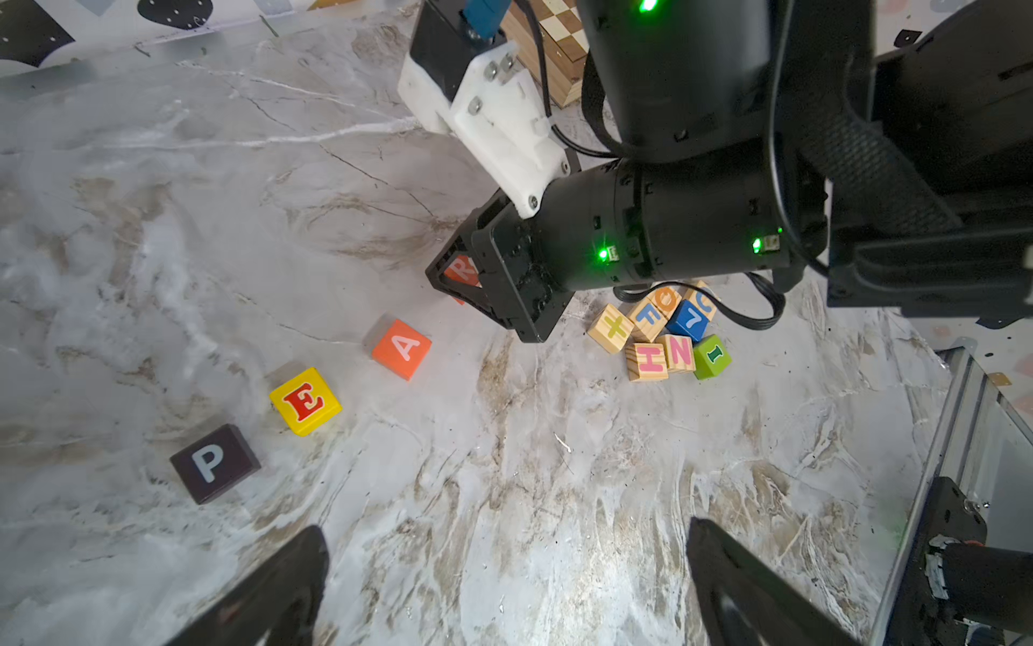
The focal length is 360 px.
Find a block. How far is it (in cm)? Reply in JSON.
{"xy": [303, 400], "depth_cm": 21.8}
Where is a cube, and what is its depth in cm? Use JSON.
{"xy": [712, 355], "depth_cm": 33.0}
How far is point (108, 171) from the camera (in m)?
0.236
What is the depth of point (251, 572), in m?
0.203
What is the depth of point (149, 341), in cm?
21.8
